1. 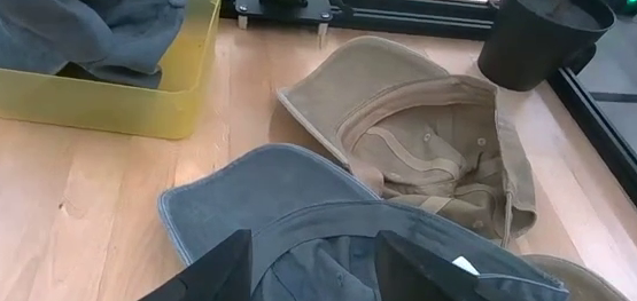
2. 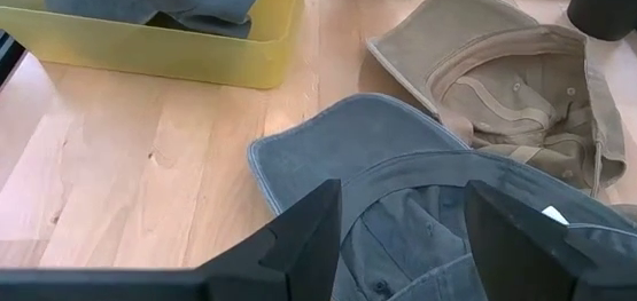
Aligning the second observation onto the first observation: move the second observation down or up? down
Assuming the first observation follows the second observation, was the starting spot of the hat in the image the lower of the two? no
